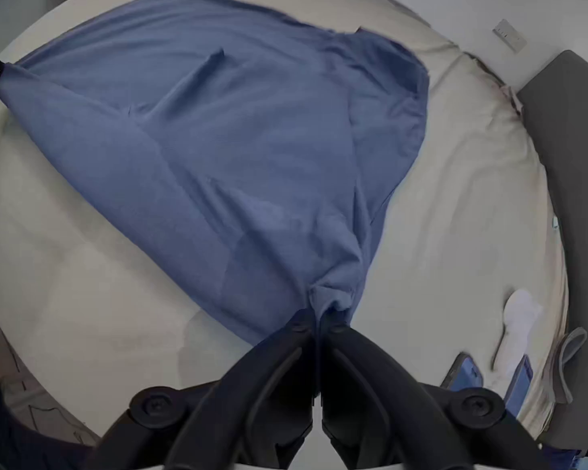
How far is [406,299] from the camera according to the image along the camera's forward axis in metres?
0.190

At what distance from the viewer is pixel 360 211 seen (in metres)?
0.190

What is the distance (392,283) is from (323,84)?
0.773 ft

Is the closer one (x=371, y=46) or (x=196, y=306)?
(x=196, y=306)

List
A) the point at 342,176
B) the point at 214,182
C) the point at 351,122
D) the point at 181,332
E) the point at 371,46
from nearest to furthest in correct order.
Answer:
the point at 181,332 < the point at 214,182 < the point at 342,176 < the point at 351,122 < the point at 371,46

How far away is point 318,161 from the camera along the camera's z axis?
0.196 metres

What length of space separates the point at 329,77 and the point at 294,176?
0.165 metres

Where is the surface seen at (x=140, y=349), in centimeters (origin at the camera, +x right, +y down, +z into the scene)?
(-11.3, 8.4, 13.1)

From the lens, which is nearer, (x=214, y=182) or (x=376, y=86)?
(x=214, y=182)

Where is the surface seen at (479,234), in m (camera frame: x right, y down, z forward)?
(0.245, 0.004, 0.236)

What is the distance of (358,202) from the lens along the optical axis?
192 mm

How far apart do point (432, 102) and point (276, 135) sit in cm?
31.4

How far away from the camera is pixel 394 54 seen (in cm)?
24.5

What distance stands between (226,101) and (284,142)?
76 millimetres

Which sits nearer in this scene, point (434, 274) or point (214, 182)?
point (214, 182)

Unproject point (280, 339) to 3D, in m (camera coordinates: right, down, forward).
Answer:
(-0.006, 0.042, 0.085)

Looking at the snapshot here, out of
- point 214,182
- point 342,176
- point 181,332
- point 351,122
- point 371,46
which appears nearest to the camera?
point 181,332

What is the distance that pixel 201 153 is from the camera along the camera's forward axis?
0.173 m

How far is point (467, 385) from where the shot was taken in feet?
0.551

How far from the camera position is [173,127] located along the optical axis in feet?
0.577

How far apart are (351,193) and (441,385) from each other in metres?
0.222

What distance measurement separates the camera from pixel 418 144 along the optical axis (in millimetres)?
245

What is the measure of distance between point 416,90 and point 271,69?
0.217m
